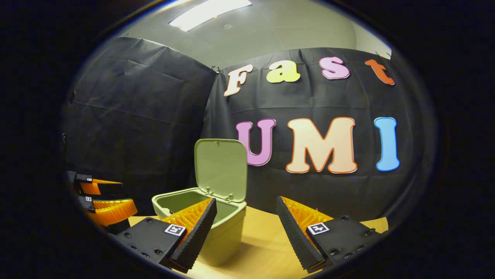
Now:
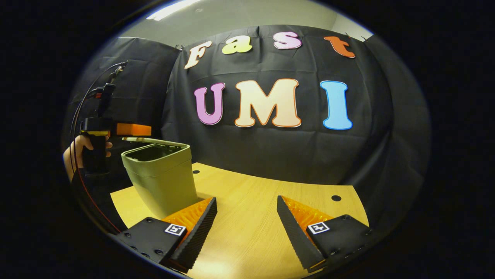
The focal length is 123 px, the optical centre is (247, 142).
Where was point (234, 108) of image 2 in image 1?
[286, 150]
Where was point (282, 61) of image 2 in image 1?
[335, 94]
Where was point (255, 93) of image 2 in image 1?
[311, 135]
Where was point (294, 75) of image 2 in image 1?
[349, 112]
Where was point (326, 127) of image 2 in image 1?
[378, 169]
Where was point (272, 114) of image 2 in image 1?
[328, 160]
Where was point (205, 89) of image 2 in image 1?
[250, 124]
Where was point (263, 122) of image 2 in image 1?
[318, 169]
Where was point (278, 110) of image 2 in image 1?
[335, 155]
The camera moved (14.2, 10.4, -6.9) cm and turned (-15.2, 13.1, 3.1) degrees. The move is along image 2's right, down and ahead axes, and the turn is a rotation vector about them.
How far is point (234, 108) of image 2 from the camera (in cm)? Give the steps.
Match in image 1: (286, 150)
Lens distortion: too large to triangulate
Estimated depth ≈ 75.3 cm
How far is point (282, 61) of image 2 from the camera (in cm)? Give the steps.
Match in image 1: (335, 94)
Lens distortion: too large to triangulate
Estimated depth ≈ 58.8 cm
